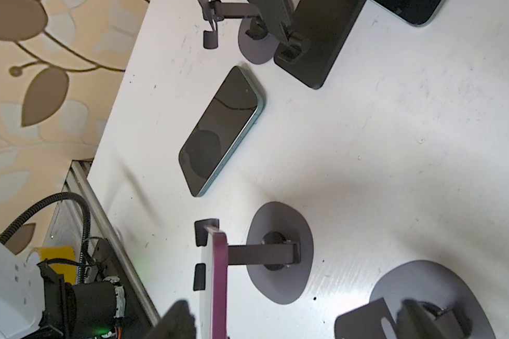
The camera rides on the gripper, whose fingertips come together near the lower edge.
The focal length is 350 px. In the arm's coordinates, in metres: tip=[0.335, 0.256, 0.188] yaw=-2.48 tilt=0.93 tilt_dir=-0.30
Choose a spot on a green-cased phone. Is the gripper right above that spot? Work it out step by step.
Green-cased phone: pixel (222, 131)
Where the gripper would land: (460, 262)
Offset right in the image ≈ -0.240 m
Offset up in the image ≈ 0.117 m
Image right, in the arm's axes = (cos(yaw), sin(yaw)) = (cos(-2.48), sin(-2.48)) = (-0.789, -0.614)
Image up, in the arm's axes = (-sin(yaw), cos(yaw)) = (0.614, -0.789)
Move = offset right * image right + offset up * image up = -0.240 * (-0.789, -0.614) + 0.117 * (0.614, -0.789) = (0.261, 0.055) m
New position = tip + move = (0.335, 0.256) + (0.261, 0.055) = (0.596, 0.311) m
Distance to move = sqrt(0.261^2 + 0.055^2) = 0.267 m
Lined up (within 0.02 m)? 0.267 >= 0.02, so no
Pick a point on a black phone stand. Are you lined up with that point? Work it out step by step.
Black phone stand: pixel (315, 33)
Where the gripper would land: (460, 262)
Offset right in the image ≈ -0.107 m
Offset up in the image ≈ 0.187 m
Image right, in the arm's axes = (cos(yaw), sin(yaw)) = (cos(-2.48), sin(-2.48)) = (-0.789, -0.614)
Image up, in the arm's axes = (-sin(yaw), cos(yaw)) = (0.614, -0.789)
Move = offset right * image right + offset up * image up = -0.107 * (-0.789, -0.614) + 0.187 * (0.614, -0.789) = (0.199, -0.082) m
New position = tip + move = (0.335, 0.256) + (0.199, -0.082) = (0.534, 0.174) m
Distance to move = sqrt(0.199^2 + (-0.082)^2) = 0.215 m
Lined up (within 0.02 m)? 0.215 >= 0.02, so no
